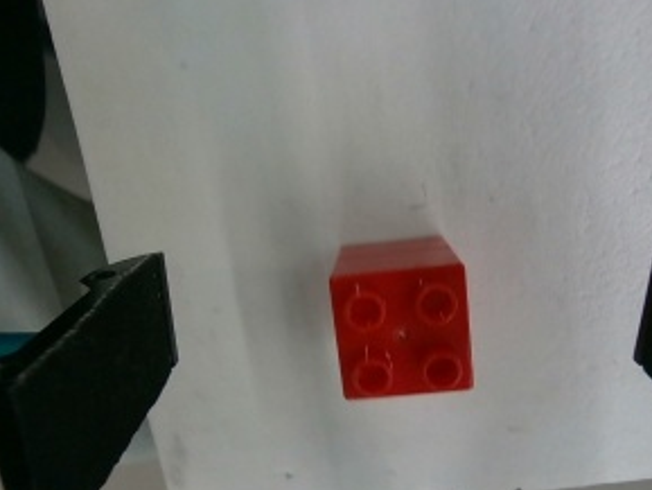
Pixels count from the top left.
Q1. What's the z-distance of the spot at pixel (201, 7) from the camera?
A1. approx. 139 mm

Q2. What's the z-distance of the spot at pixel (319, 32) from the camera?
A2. approx. 138 mm

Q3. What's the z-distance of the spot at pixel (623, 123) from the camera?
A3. approx. 137 mm

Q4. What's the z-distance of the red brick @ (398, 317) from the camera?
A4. approx. 111 mm

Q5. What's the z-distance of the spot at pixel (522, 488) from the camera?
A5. approx. 158 mm

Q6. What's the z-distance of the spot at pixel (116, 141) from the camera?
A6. approx. 147 mm

